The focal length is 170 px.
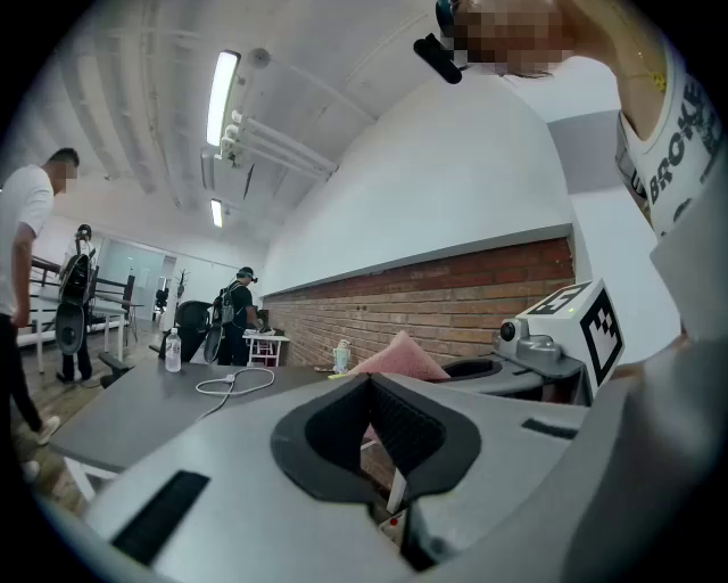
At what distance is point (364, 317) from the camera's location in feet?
3.804

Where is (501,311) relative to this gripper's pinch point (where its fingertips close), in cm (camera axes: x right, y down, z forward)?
(51.8, 3.2, 44.8)

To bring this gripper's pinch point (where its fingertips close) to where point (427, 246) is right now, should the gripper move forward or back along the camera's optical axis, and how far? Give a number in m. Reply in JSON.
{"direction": "forward", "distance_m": 0.618}

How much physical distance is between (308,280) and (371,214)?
95.7 cm

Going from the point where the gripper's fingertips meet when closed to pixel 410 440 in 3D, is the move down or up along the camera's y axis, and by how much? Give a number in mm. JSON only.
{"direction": "down", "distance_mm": 20}

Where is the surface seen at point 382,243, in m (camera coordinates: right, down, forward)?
(0.104, -0.264, 0.957)

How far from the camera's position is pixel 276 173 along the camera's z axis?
7.764 ft

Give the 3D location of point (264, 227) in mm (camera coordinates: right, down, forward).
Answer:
(-2693, -1675, 4102)

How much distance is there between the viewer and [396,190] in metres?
0.958

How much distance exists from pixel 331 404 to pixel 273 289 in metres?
3.466

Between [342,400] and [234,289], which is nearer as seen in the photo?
[342,400]

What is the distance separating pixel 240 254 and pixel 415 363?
5.934 m

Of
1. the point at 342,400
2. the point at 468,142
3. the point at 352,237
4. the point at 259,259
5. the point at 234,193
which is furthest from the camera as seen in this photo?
the point at 259,259

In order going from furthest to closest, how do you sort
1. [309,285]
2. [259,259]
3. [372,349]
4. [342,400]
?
[259,259] → [309,285] → [372,349] → [342,400]

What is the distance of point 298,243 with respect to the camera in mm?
2315

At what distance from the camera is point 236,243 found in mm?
4424

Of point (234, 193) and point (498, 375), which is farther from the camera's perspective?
point (234, 193)

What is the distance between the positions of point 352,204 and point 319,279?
713mm

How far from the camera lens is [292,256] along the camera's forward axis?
239.0cm

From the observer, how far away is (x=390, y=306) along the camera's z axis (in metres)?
1.001

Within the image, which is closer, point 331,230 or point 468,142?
point 468,142

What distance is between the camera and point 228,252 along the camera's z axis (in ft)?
14.129

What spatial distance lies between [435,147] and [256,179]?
3.051 meters

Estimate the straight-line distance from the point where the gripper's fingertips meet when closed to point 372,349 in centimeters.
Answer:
99.0

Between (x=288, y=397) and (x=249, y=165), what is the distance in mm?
3082

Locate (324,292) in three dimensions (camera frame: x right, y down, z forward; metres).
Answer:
(-0.397, 0.028, 1.688)

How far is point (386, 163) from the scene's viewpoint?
109.8cm
